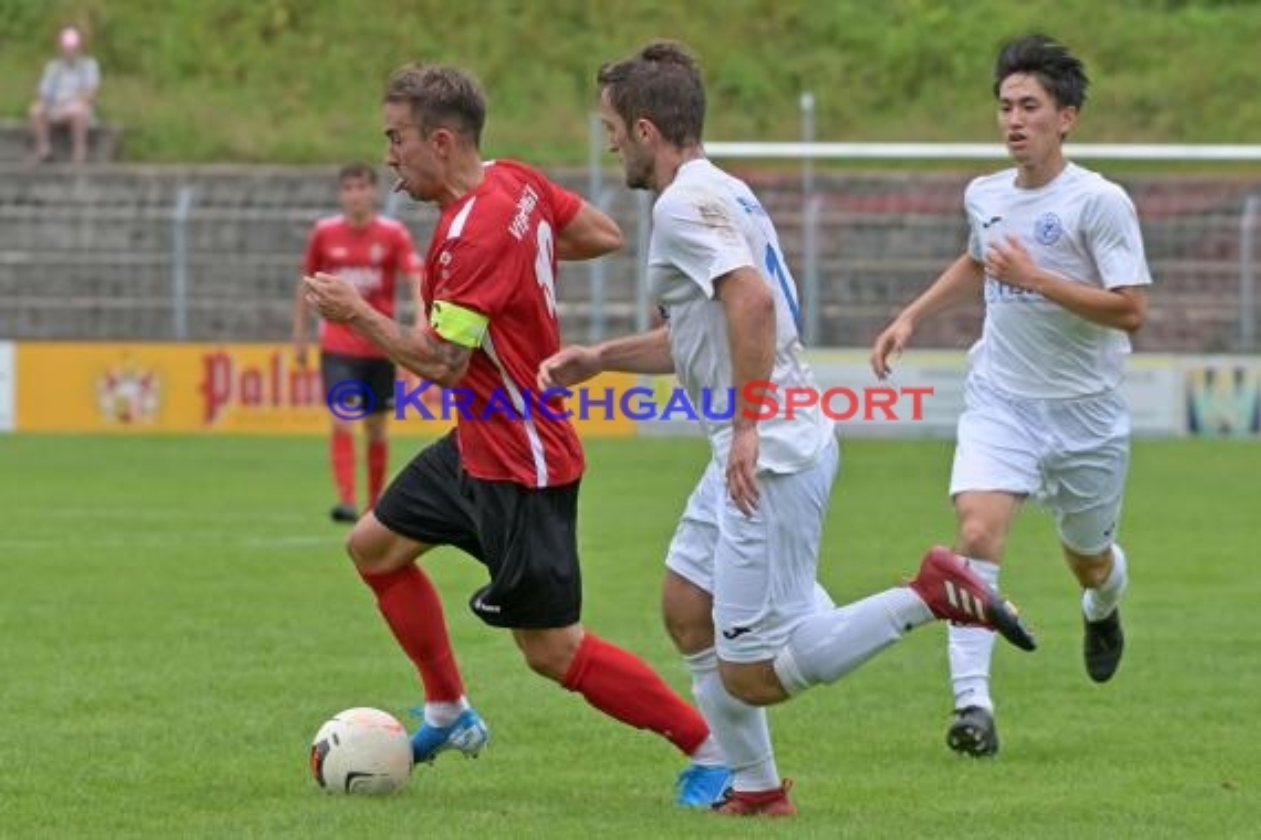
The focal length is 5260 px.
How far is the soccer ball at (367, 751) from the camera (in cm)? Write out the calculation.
Edge pixels: (309, 751), (412, 751)
Real span ≈ 28.4 cm
Span in the image = 412 - 309 = 103 px
Distance = focal length · real span / span in the image = 5260 · 28.4 / 103 = 1450.3 cm
